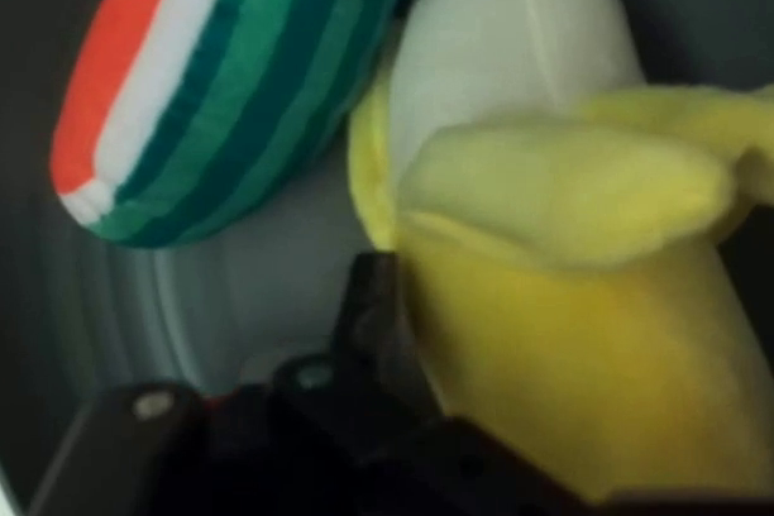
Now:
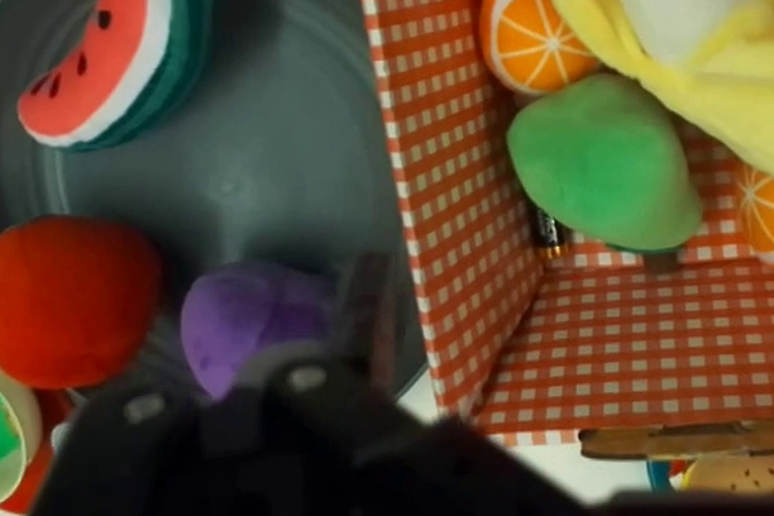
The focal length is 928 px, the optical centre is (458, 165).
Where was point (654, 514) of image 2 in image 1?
on the gripper
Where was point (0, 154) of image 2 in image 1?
[73, 340]
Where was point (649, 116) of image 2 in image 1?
out of view
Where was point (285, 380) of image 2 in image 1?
on the gripper
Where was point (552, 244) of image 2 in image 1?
out of view
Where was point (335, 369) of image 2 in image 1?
on the gripper
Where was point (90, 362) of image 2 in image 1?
out of view
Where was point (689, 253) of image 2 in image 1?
out of view
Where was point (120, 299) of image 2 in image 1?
out of view
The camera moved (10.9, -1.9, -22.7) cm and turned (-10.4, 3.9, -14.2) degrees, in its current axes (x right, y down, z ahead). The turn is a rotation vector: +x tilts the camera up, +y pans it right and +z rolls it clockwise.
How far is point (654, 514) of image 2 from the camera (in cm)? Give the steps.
Match in image 1: it moves with the camera, so can't triangulate
Depth ~ 9.3 cm
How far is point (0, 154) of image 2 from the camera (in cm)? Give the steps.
Match in image 1: (73, 340)
Lens distortion: small
Without the rotation = (73, 340) rotated by (10.4, -3.9, 14.2) degrees = (-11, 65)
Disparity in y = 65 - 154 = -89 px
Pixels from centre = 65 - 165 = -100 px
Depth = (focal length * move down - pixels from centre * move ahead) / disparity = (928 * (-1.9) - (-100) * (-22.7)) / (-89) = (-1763.2 - 2270) / (-89) = -4033.2 / (-89) = 45.3 cm
